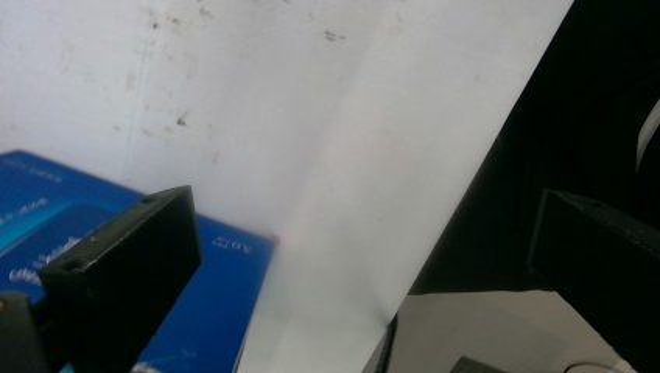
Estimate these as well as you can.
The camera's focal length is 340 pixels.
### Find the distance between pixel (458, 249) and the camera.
426 mm

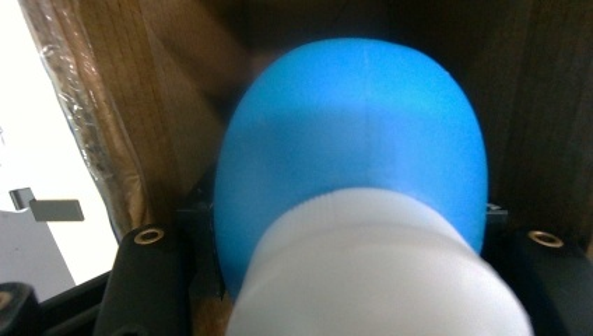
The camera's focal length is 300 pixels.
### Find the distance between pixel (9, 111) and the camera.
240 mm

